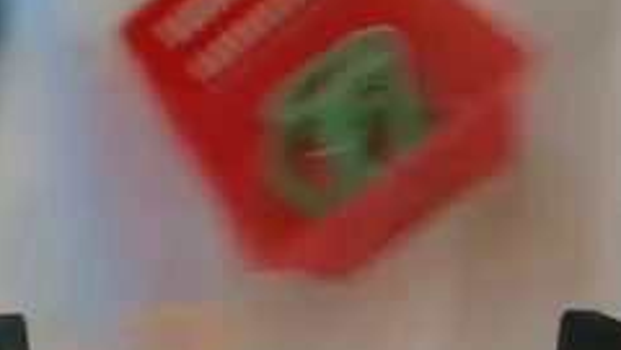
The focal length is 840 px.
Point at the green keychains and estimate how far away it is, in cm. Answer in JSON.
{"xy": [345, 130], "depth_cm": 33.5}
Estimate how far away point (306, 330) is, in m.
0.326
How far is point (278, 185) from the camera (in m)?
0.346
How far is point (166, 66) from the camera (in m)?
0.375
